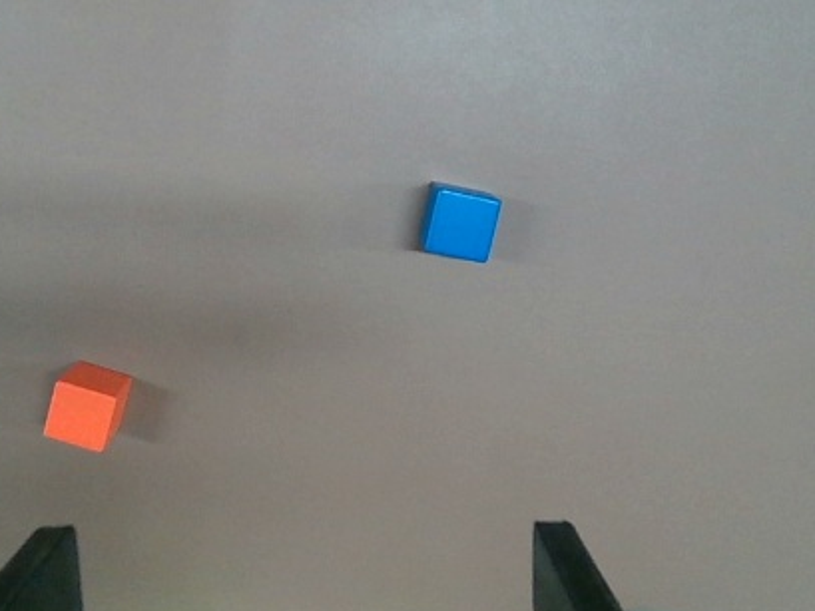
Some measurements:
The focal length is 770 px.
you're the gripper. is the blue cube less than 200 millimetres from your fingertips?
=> no
